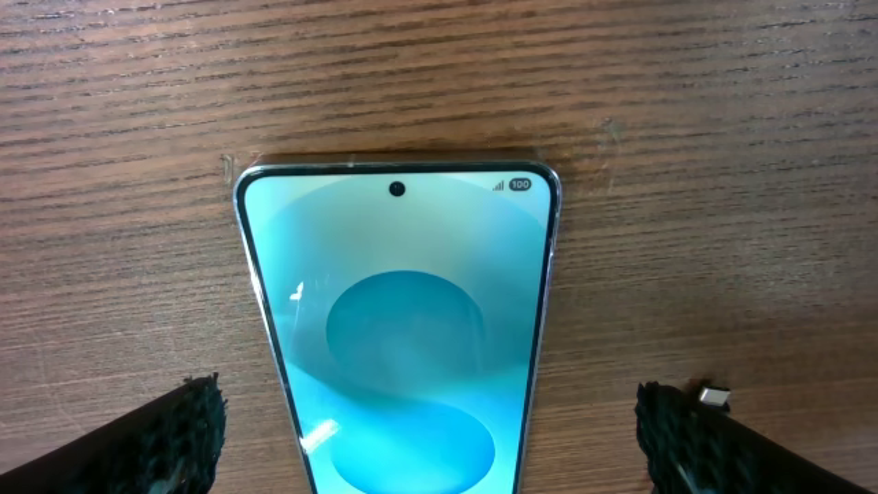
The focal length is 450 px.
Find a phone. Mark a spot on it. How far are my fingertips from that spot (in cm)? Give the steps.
Where the fingertips would meet: at (435, 405), depth ≈ 9.5 cm
Phone: at (401, 247), depth ≈ 10.2 cm
Ahead = object depth - fingertip depth = 10.2 - 9.5 = 0.7 cm
Right of the fingertips ≈ -0.8 cm
Down from the fingertips ≈ -3.4 cm
Straight-line distance = √(ahead² + right² + down²) = √(0.7² + (-0.8)² + (-3.4)²) = 3.6 cm
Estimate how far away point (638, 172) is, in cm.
10.6
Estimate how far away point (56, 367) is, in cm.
12.5
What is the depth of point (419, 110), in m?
0.096
